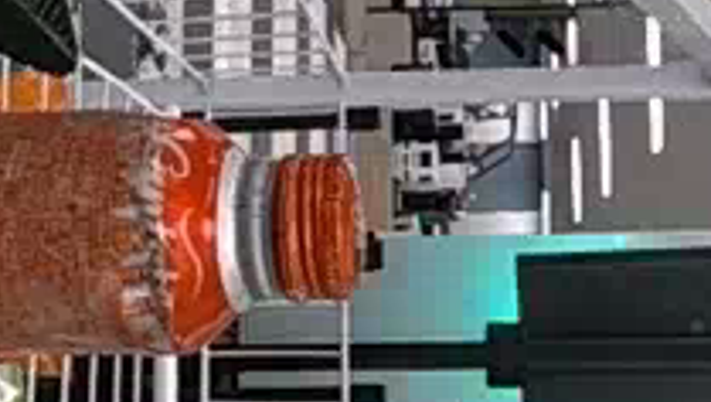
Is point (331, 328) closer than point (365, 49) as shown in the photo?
Yes

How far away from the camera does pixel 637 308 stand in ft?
4.18

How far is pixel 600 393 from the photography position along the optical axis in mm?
1272

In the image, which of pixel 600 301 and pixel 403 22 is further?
pixel 403 22

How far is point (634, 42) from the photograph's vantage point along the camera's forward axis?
6.56 meters

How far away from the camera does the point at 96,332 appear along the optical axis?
0.565 feet

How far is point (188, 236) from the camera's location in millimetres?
168

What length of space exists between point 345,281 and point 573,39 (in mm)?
8874

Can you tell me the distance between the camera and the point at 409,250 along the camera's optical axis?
2.10 m

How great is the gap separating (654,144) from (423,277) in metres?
3.85

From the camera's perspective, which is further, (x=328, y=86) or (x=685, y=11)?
(x=328, y=86)

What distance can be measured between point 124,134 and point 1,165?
2.8cm

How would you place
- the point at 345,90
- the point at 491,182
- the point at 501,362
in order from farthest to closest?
the point at 491,182 → the point at 501,362 → the point at 345,90

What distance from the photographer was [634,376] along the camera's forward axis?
1.26m

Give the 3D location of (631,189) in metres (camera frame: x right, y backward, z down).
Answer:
(2.022, -5.381, -0.082)

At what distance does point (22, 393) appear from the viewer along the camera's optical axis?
40.2 cm

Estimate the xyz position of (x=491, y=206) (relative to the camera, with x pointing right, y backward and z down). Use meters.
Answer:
(1.502, -8.116, 0.067)

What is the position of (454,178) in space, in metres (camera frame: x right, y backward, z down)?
(1.102, -8.234, -0.233)

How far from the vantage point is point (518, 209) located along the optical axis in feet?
26.30

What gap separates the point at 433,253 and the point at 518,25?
18.242ft

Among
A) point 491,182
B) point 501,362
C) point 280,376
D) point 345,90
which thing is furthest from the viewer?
point 491,182

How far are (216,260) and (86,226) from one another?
0.096ft

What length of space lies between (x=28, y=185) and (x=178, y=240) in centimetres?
3.6
